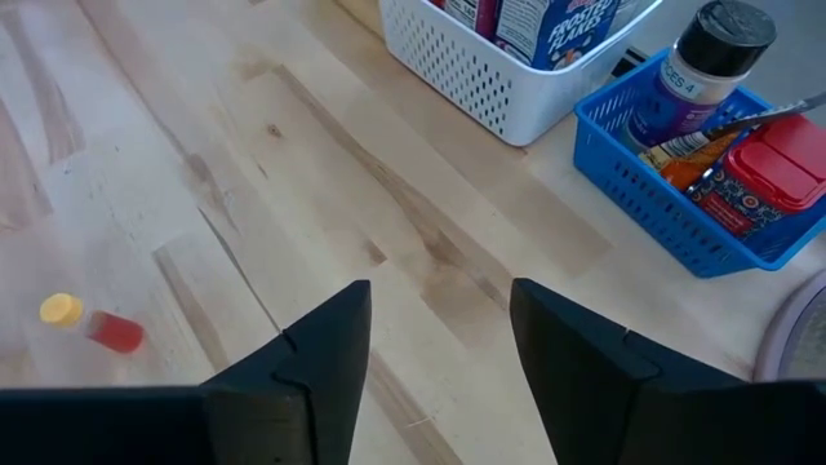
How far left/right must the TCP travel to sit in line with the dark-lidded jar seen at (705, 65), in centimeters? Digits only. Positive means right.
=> +16.5
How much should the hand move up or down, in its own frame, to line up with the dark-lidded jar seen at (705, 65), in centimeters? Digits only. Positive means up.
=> +6.1
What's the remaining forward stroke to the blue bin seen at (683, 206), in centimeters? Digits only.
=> 14.7
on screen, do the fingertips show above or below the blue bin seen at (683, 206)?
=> below
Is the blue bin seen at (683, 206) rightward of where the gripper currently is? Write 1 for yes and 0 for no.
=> 1
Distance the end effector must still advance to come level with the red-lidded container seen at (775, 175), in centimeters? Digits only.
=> 12.7
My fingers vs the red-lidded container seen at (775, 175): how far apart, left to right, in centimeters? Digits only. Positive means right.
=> +18.8
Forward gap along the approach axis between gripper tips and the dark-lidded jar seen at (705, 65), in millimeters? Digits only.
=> 172
